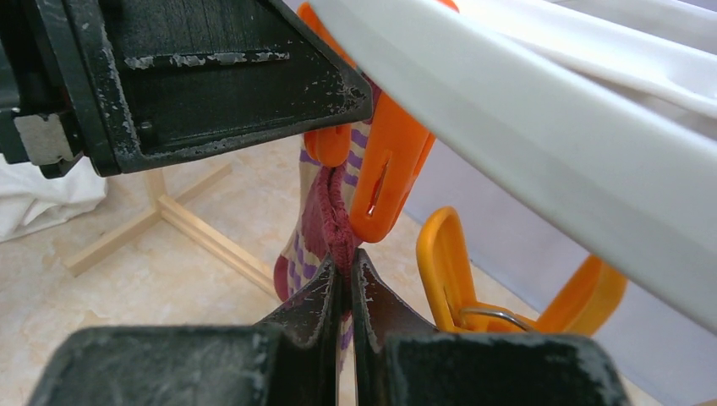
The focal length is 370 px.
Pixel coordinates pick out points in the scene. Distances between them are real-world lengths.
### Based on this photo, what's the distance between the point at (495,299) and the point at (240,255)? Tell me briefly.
Close to 16.0 inches.

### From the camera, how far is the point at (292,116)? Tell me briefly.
4.6 inches from the camera.

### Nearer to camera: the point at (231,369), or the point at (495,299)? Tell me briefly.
Looks like the point at (231,369).

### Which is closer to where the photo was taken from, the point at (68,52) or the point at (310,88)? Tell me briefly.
It looks like the point at (68,52) is nearer.

